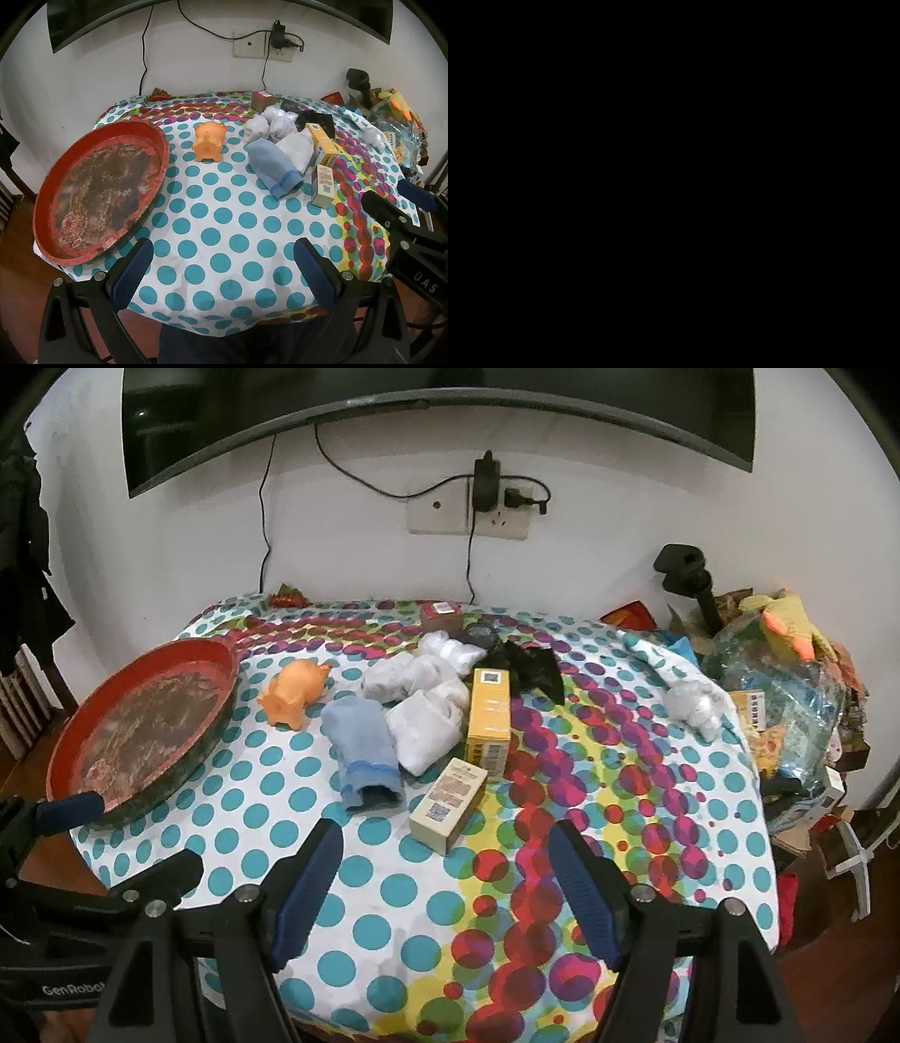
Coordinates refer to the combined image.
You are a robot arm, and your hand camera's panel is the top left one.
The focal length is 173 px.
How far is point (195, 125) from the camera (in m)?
0.358
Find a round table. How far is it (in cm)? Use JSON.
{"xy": [224, 224], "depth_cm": 22.4}
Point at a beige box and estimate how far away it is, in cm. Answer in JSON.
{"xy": [322, 184], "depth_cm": 22.1}
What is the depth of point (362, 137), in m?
0.333
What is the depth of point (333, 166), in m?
0.282
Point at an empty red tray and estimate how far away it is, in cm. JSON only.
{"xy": [165, 151], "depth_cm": 25.3}
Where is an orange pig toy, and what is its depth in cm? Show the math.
Position in the image: (210, 141)
Edges: (195, 139), (222, 144)
Span in pixels = √((222 - 195)² + (144 - 139)²) = 27 px
Real span ≈ 4.3 cm
Depth = focal length × real span / span in pixels = 173 × 4.3 / 27 = 27.6 cm
